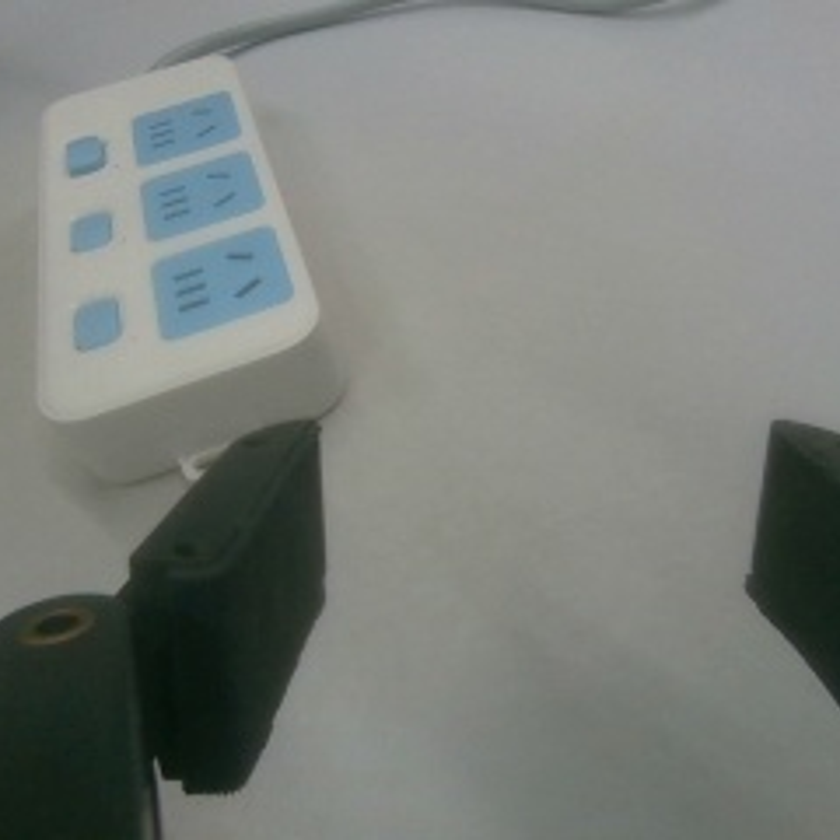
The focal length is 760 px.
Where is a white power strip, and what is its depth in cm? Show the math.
Location: (183, 348)
Edges: (38, 314), (290, 230)
Apparent size = √((290 - 38)² + (314 - 230)²) = 266 px
Actual size ≈ 7.1 cm
Depth = focal length × actual size / apparent size = 760 × 7.1 / 266 = 20.3 cm
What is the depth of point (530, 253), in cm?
23.8
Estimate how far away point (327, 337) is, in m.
0.19
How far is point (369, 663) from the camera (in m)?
0.16
